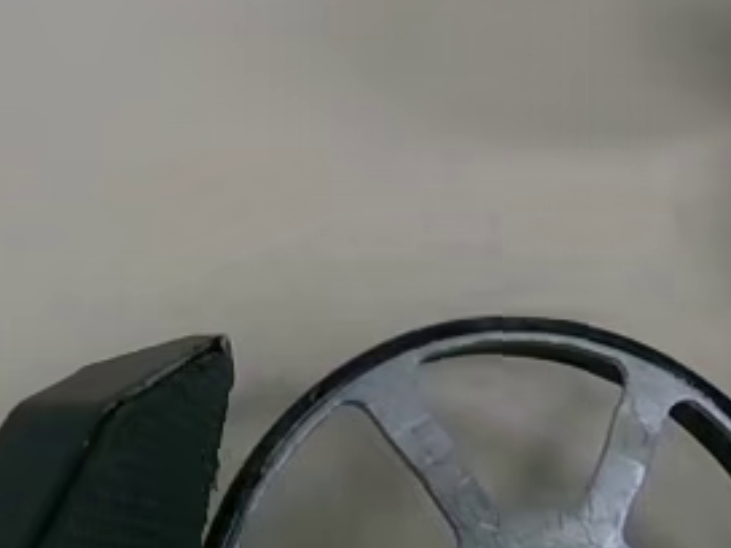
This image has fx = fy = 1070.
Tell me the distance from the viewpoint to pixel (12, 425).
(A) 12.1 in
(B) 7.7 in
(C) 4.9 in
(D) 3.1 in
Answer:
(D)
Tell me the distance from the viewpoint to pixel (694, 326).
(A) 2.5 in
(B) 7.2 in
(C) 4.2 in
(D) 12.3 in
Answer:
(B)
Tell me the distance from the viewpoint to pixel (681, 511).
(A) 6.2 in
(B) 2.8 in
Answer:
(A)
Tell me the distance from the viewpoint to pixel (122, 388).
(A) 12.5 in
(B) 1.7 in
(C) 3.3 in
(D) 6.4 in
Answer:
(C)
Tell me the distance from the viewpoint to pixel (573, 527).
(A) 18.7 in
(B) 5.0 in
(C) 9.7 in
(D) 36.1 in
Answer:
(B)
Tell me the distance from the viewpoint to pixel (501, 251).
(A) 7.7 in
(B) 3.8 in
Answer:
(A)
